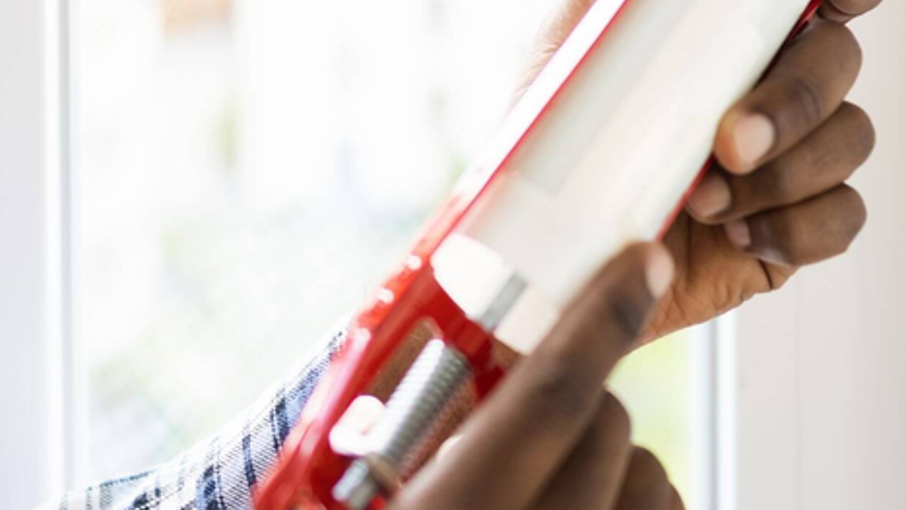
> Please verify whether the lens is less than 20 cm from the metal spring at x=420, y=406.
No.
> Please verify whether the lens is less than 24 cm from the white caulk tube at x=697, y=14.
No.
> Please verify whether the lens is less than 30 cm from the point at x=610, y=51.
No.
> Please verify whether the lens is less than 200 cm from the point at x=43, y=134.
Yes.
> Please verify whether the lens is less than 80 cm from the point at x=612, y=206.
Yes.
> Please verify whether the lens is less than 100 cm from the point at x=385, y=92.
Yes.
